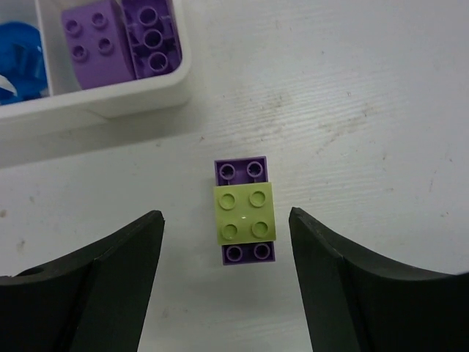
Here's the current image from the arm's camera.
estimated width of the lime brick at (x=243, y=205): 31 mm
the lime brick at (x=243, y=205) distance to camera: 153 mm
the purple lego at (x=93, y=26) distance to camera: 169 mm
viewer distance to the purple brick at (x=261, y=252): 171 mm
